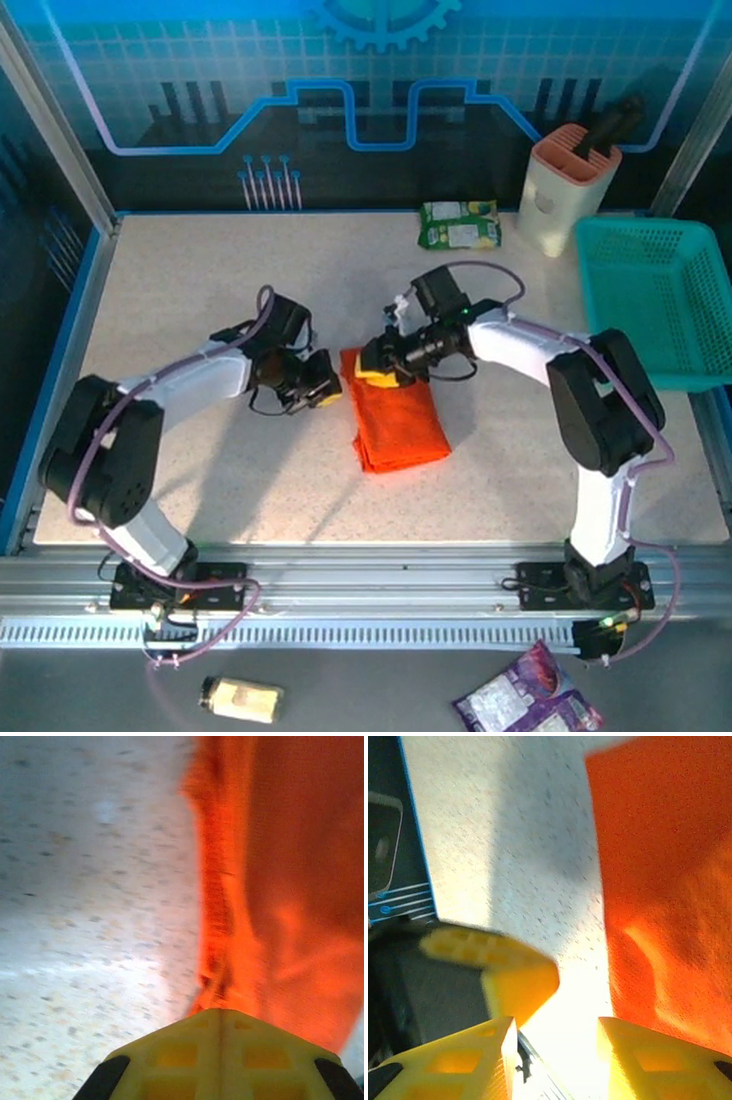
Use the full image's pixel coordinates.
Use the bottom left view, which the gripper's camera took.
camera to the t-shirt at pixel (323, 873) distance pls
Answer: Looking through the camera, the t-shirt at pixel (323, 873) is about 169 millimeters away.
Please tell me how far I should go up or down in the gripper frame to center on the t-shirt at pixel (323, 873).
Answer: In the eye-in-hand camera, the up/down gap between the gripper's aim and the t-shirt at pixel (323, 873) is 19 millimeters up.
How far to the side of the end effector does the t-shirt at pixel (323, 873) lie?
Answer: The arm's lateral step to align the jaws with the t-shirt at pixel (323, 873) is 58 millimeters right.
